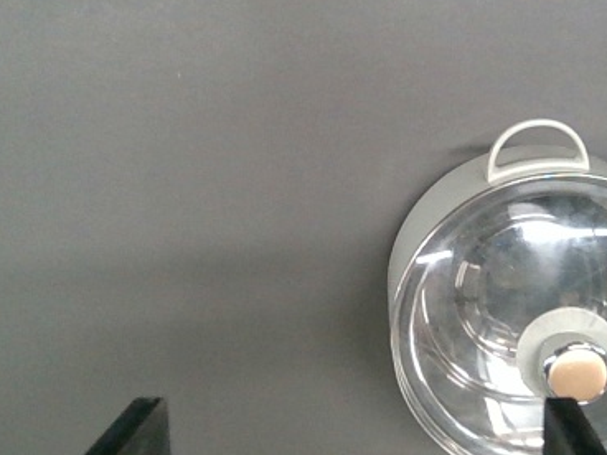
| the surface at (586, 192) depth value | 0.422 m |
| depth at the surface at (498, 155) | 0.473 m |
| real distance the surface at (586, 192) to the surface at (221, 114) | 0.315 m |
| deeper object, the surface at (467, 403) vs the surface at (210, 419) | the surface at (210, 419) |
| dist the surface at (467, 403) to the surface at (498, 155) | 0.195 m |
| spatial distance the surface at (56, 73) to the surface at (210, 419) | 0.353 m |
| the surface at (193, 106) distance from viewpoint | 0.573 m |
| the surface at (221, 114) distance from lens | 0.571 m |
